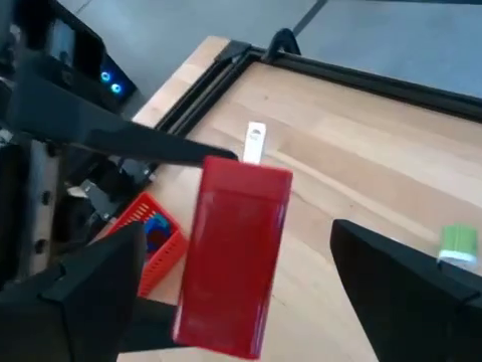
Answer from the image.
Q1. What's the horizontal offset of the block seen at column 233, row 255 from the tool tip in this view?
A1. Left 0.004 metres

